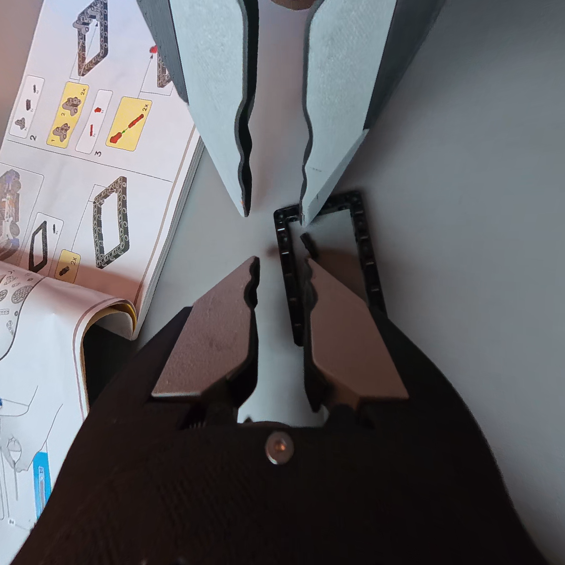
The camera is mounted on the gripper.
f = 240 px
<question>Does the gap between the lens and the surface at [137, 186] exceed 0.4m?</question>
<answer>no</answer>
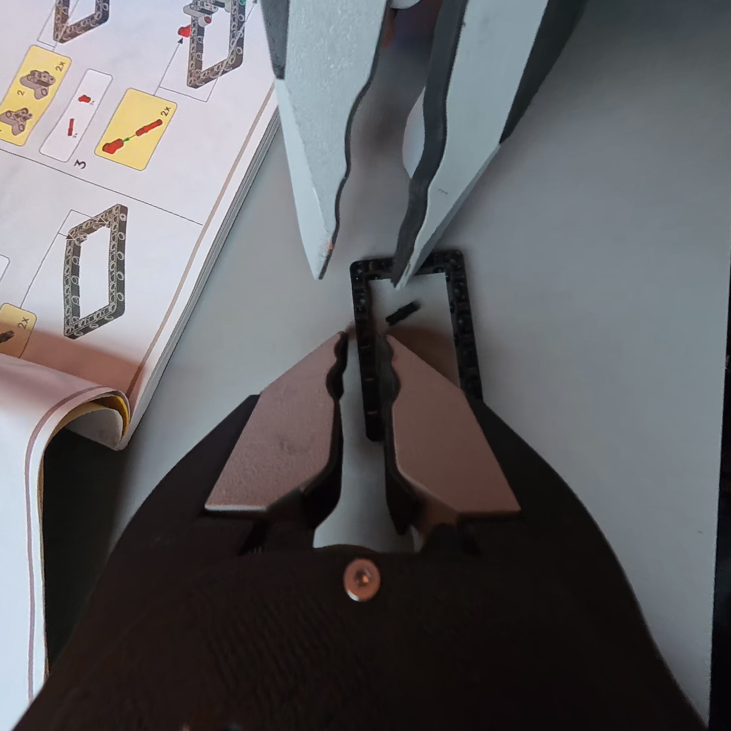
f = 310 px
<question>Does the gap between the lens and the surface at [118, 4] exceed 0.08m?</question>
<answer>yes</answer>
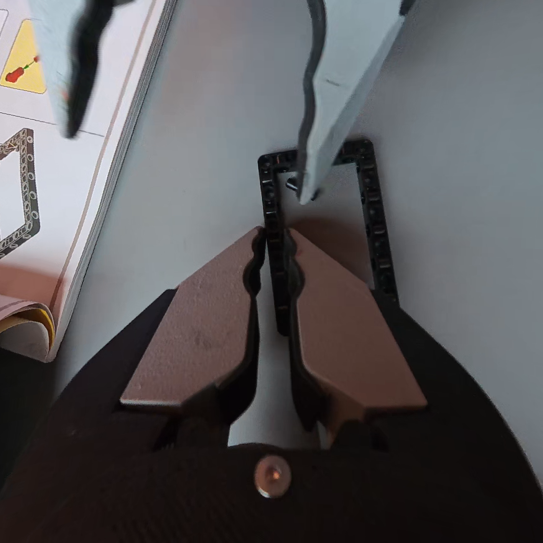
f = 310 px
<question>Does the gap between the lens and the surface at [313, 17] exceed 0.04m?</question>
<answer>yes</answer>
